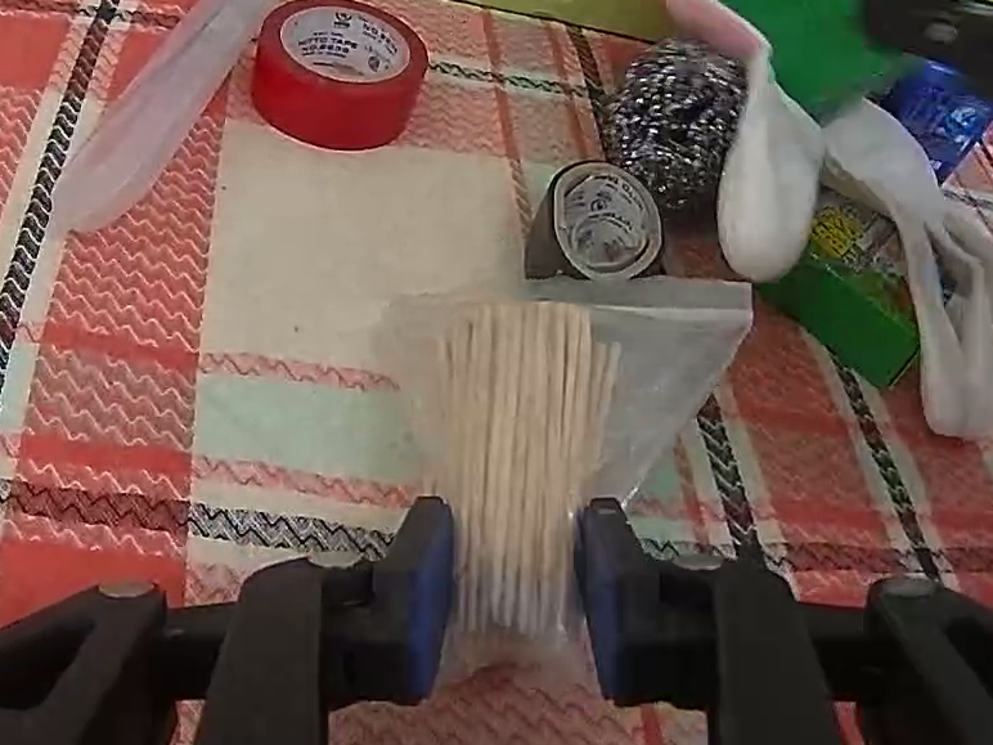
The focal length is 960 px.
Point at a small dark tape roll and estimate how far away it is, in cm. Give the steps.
Location: (600, 223)
Edges: (535, 219), (661, 221)
Size in pixels = sqrt((661 - 535)^2 + (221 - 219)^2) = 126 px
Actual size ≈ 3.2 cm
Distance from the camera = focal length * actual size / size in pixels = 960 * 3.2 / 126 = 24.4 cm
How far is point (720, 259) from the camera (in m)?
0.263
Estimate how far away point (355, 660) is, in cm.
9.2
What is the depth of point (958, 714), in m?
0.068
